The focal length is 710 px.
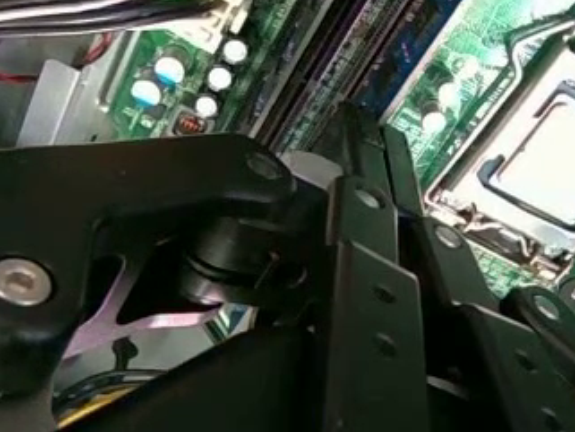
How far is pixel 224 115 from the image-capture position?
191 mm

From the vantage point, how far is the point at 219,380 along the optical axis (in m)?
0.08

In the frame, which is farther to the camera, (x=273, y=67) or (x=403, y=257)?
(x=273, y=67)

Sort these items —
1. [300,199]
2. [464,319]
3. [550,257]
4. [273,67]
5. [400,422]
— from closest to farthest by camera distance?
[400,422], [464,319], [300,199], [273,67], [550,257]

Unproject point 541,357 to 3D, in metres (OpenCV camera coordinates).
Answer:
(0.036, 0.020, 0.099)

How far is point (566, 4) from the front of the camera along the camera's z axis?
0.567 feet

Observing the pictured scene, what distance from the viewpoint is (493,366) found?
9.3cm

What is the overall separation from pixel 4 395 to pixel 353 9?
128 millimetres

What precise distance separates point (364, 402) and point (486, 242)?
14.8cm

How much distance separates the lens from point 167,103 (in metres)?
0.20

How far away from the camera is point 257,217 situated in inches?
4.48

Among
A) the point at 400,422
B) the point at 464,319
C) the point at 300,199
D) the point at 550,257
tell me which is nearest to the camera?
the point at 400,422

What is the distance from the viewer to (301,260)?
116 mm

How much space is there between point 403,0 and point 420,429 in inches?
4.86

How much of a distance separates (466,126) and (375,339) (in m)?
0.12

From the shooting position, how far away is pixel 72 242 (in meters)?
0.08

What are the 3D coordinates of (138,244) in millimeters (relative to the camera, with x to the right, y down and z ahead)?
(-21, 4, 100)

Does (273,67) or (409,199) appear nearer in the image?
(409,199)

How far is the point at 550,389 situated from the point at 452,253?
0.04 m

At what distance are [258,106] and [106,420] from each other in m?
0.12

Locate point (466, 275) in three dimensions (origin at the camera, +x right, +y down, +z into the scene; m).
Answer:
(0.031, 0.010, 0.122)

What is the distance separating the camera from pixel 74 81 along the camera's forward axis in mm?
202

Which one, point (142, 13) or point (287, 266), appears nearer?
point (287, 266)
